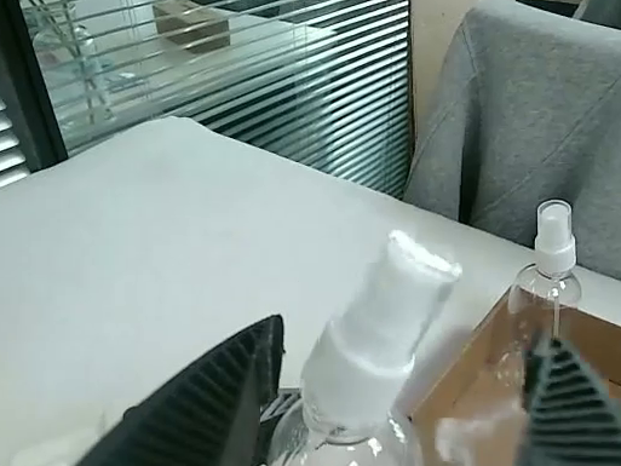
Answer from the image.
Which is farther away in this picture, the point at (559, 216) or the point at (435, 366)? The point at (435, 366)
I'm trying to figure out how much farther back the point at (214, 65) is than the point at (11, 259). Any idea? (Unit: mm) 346 millimetres
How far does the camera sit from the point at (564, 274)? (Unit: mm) 330 millimetres
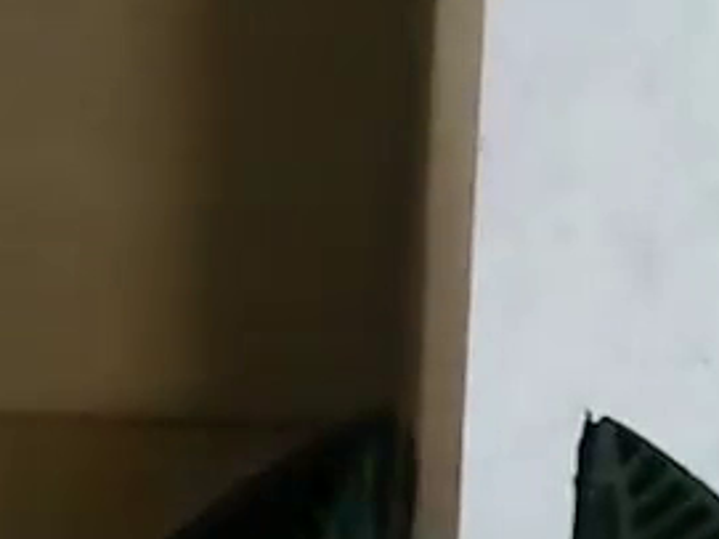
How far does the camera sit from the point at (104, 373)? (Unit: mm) 169 millimetres
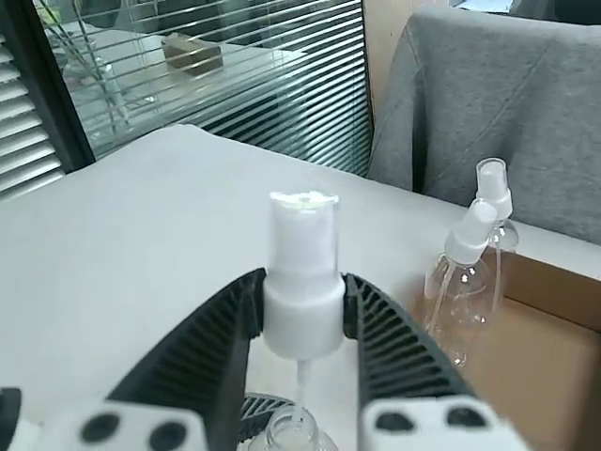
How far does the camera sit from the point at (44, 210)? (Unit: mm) 563 millimetres
